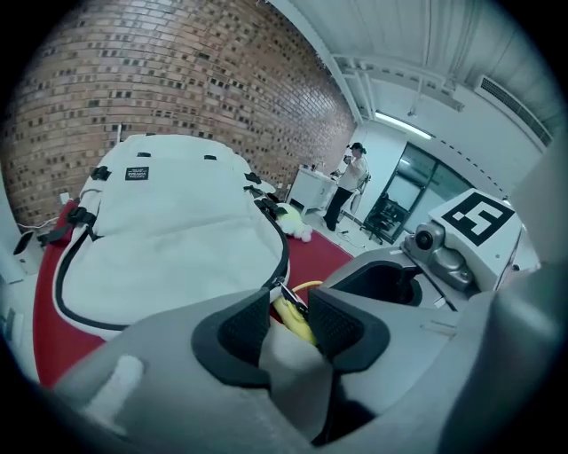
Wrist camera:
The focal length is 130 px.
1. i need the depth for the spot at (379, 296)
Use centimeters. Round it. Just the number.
12
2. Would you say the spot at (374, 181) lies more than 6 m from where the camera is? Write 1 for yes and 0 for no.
0
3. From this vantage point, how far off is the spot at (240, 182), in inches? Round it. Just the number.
11
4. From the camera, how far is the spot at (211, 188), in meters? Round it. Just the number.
0.22
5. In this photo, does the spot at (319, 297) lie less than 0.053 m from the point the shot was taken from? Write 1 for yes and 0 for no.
0
